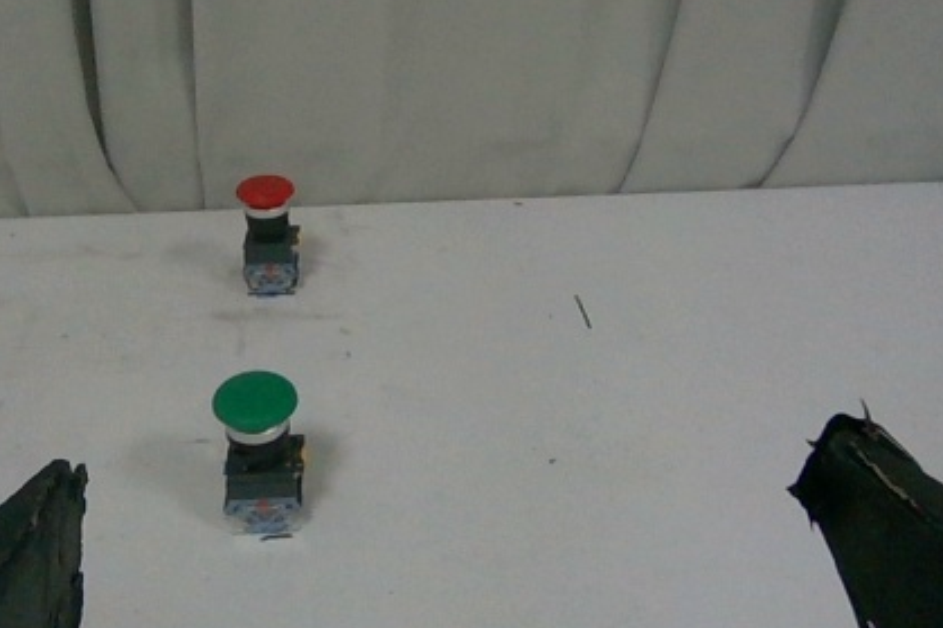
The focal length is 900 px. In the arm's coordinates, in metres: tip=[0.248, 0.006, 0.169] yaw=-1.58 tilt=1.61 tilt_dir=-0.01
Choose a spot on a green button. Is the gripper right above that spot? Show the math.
Green button: pixel (257, 399)
Going straight down, the gripper lands: below the image
Offset right in the image: about -0.052 m
Offset up in the image: about 0.250 m
Image right, in the arm's axes = (cos(yaw), sin(yaw)) = (cos(-1.58), sin(-1.58)) = (-0.009, -1.000)
Image up, in the arm's axes = (-sin(yaw), cos(yaw)) = (1.000, -0.009)
Move = offset right * image right + offset up * image up = -0.052 * (-0.009, -1.000) + 0.250 * (1.000, -0.009) = (0.250, 0.050) m
Target = tip + move = (0.248, 0.006) + (0.250, 0.050) = (0.498, 0.056) m
Length of the move = sqrt(0.250^2 + 0.050^2) = 0.255 m
Lined up (within 0.02 m)? 0.255 >= 0.02, so no
